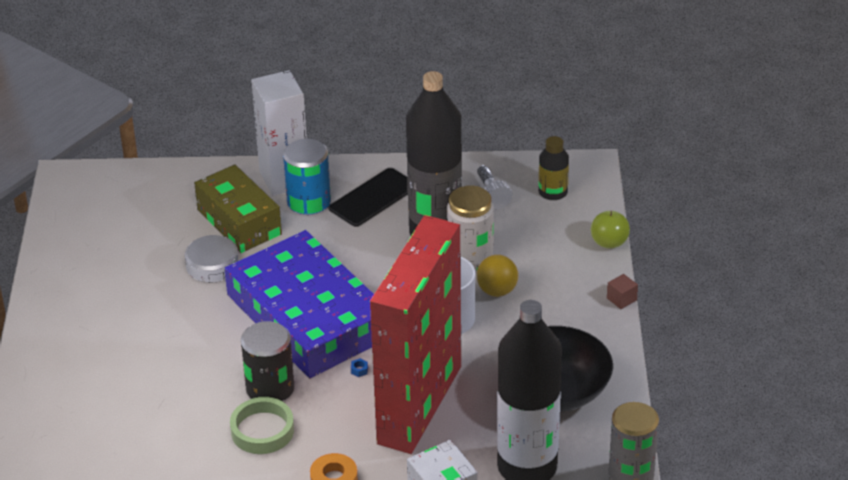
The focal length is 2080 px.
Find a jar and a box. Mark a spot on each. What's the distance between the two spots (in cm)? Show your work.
Jar: at (473, 221), depth: about 326.4 cm
Box: at (277, 124), depth: about 340.0 cm
Gap across the image: about 35.6 cm
Depth gap = 340.0 - 326.4 = 13.6 cm
Total distance = sqrt(gap across the image^2 + depth gap^2) = sqrt(35.6^2 + 13.6^2) = 38.1 cm
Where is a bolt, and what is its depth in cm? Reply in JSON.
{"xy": [495, 188], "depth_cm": 342.5}
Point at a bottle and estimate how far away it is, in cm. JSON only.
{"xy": [553, 170], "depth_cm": 342.9}
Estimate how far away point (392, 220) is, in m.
3.44
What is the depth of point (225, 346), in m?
3.22
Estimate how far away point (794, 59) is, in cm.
486.9
